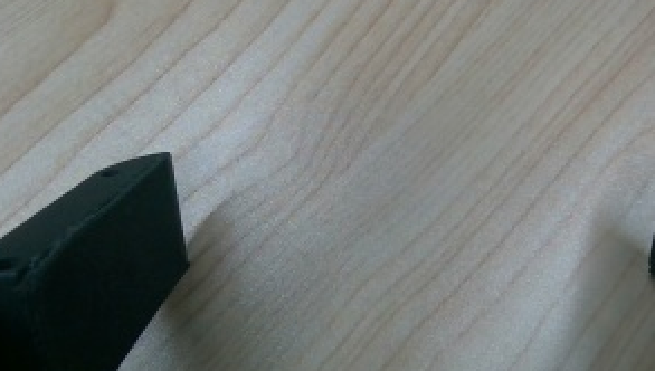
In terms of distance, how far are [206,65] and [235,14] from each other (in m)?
0.016

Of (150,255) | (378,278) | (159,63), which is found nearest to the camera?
(150,255)

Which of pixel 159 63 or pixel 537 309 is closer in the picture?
pixel 537 309

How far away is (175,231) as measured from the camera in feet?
0.276

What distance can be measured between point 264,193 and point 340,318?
0.101ft

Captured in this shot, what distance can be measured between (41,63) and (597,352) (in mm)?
138

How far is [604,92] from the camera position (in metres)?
0.106

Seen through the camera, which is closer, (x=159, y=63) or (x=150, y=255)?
(x=150, y=255)

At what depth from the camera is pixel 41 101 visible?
0.389ft

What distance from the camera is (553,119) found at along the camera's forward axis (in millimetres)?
105

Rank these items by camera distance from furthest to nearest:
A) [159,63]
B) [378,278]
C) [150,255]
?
[159,63] > [378,278] > [150,255]

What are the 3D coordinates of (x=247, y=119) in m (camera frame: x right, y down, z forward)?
(-0.018, -0.015, 0.112)

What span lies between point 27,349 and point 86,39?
91 mm

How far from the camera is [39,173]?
4.39 inches

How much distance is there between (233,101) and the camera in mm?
114

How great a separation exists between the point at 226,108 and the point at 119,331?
0.193 feet

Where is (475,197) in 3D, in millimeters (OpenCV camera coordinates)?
(31, 3, 100)

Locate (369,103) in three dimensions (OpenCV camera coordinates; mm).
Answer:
(10, -19, 111)

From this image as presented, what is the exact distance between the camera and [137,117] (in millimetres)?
115

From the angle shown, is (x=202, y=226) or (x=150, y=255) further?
(x=202, y=226)

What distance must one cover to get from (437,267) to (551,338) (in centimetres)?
2.5

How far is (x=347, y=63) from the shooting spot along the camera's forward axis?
0.378 ft

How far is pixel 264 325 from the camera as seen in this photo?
9.5 centimetres
